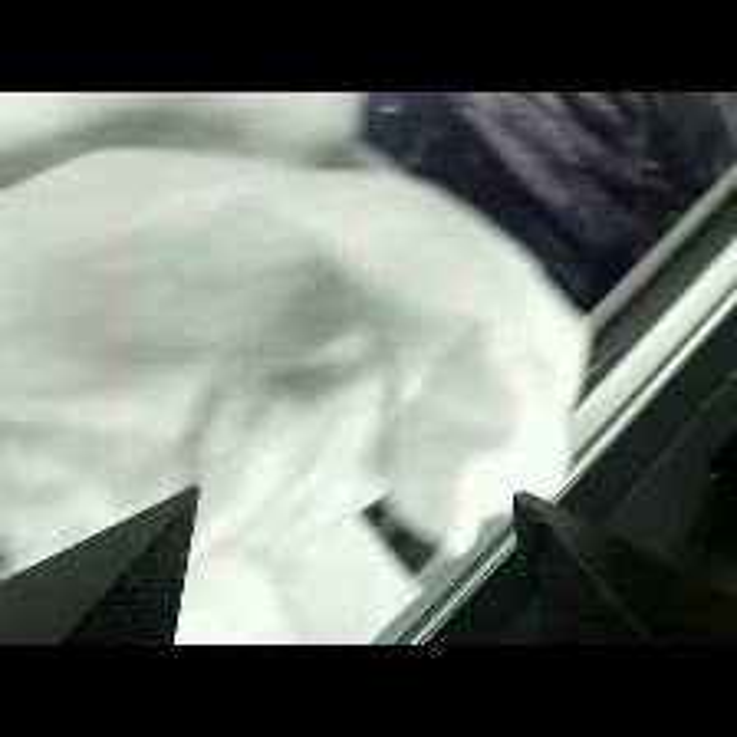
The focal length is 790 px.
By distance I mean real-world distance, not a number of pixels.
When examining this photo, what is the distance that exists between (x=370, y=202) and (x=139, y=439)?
0.159m

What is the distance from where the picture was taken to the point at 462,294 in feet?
1.346

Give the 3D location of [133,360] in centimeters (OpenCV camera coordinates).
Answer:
(-9.5, -1.0, 35.5)

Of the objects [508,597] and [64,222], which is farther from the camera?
[508,597]

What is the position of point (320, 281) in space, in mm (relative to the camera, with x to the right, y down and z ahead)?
(-12, -50, 392)

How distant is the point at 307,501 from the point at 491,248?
165mm

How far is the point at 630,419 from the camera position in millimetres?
497

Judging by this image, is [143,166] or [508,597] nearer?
[143,166]

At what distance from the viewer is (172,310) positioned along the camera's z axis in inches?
14.16

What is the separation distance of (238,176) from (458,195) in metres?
0.126

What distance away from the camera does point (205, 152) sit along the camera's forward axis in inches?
13.97

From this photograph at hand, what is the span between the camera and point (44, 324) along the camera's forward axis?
333 mm

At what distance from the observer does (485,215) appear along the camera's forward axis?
0.437 meters

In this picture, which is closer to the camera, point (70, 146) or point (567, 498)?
point (70, 146)

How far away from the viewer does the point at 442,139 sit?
1.359 feet

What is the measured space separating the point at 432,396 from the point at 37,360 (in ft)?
0.637

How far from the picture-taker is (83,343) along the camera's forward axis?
0.343 metres

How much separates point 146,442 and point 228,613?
0.345 ft

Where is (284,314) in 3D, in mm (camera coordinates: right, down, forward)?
(-29, -33, 387)

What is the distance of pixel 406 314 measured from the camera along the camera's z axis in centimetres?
40.5

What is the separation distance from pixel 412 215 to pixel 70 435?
0.195m
